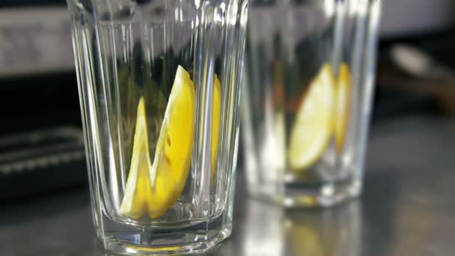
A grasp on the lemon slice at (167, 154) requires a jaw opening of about 2.3 cm.
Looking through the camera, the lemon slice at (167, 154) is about 38.7 cm away.
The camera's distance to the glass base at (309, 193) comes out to 48.2 cm.
